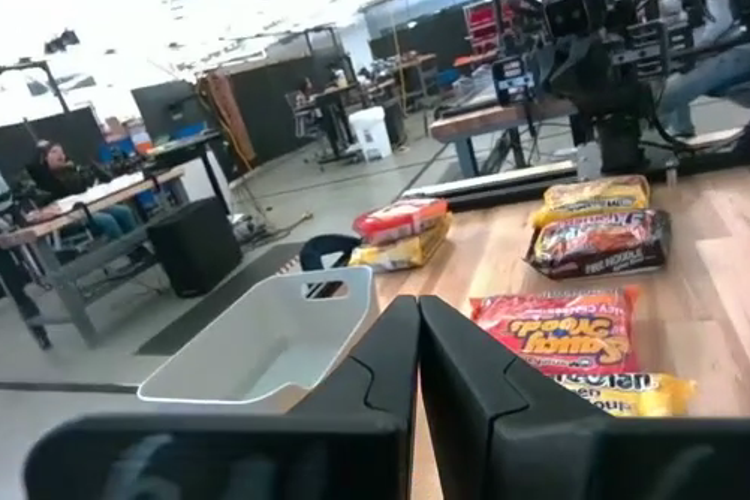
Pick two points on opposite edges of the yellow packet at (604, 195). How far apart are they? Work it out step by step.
Physical size ≈ 12.5 cm
Endpoints: (540, 208), (648, 187)
Apparent size = √((648 − 540)² + (208 − 187)²) = 110 px
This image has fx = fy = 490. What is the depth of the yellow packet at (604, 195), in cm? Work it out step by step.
Distance from the camera = focal length × physical size ÷ apparent size = 490 × 12.5 ÷ 110 = 55.7 cm
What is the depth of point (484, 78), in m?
2.276
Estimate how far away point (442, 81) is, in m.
5.789
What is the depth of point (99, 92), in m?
4.727
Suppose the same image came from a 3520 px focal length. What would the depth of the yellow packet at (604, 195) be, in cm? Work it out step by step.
Distance from the camera = focal length × physical size ÷ apparent size = 3520 × 12.5 ÷ 110 = 400.0 cm
